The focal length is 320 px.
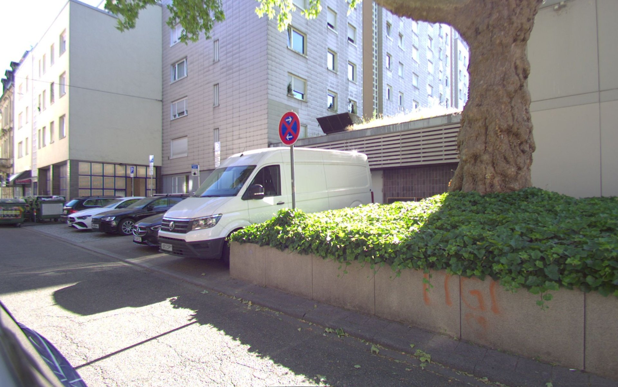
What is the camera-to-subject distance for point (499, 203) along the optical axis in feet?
18.0

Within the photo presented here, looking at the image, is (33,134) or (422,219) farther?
(33,134)

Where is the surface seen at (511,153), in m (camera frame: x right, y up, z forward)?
(4.00, 0.72, 6.20)

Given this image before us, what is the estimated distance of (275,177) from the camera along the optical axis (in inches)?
281

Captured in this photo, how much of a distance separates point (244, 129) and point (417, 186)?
403 inches

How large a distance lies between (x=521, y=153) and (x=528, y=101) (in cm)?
102

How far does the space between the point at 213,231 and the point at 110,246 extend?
5618mm

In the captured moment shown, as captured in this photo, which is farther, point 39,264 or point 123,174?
point 123,174

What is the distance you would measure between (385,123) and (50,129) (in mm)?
24352

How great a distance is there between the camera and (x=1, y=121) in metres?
39.2

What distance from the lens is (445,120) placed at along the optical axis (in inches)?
451

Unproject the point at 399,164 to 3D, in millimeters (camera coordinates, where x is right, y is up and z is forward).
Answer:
(3754, 1072, 12604)

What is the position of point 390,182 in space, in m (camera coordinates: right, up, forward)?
(3.70, 0.41, 13.76)

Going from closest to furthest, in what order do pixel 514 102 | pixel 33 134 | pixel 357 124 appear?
pixel 514 102
pixel 357 124
pixel 33 134

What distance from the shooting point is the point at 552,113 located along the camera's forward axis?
945 cm

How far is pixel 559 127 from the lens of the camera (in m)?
9.36

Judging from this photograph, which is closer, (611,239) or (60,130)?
(611,239)

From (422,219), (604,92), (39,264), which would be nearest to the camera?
(422,219)

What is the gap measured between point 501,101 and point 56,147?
26.6 meters

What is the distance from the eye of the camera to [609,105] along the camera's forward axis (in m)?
8.68

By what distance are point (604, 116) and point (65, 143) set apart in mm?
26732

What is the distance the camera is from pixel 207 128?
20.9 m

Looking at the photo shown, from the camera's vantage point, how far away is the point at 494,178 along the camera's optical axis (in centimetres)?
632
